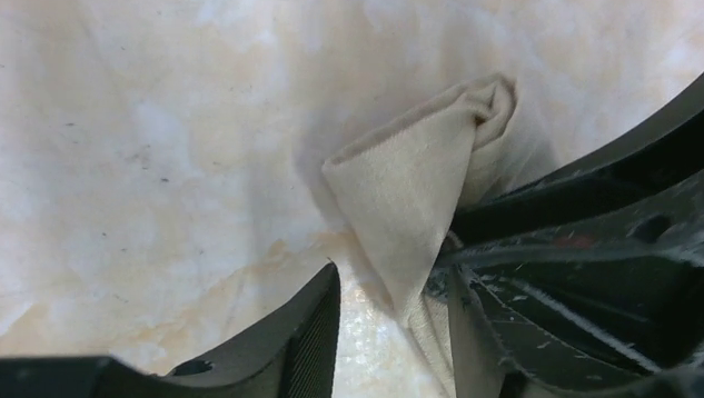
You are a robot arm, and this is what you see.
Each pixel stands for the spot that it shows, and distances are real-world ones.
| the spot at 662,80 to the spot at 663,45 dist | 18 millimetres |
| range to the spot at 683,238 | 99 millimetres |
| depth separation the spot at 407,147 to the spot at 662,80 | 79 millimetres |
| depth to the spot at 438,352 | 187 millimetres |
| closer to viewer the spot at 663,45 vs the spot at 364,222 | The spot at 364,222 |
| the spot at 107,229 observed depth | 149 millimetres |
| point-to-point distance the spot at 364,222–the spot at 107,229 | 79 millimetres |
